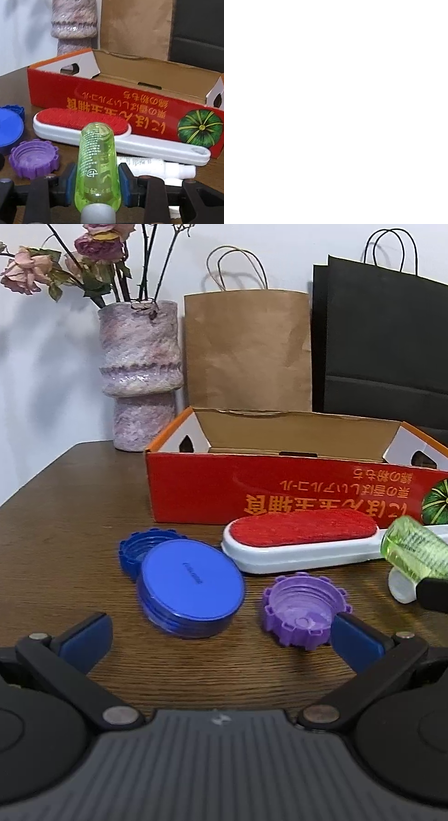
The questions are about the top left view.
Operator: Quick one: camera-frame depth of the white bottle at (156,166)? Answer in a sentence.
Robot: The estimated depth of the white bottle at (156,166) from the camera is 19.8 centimeters.
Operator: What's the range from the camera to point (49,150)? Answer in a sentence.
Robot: From the viewpoint of this photo, point (49,150) is 21.9 centimeters away.
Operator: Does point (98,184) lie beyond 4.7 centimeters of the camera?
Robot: Yep.
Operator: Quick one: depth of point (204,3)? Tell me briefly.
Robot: The depth of point (204,3) is 39.2 centimeters.
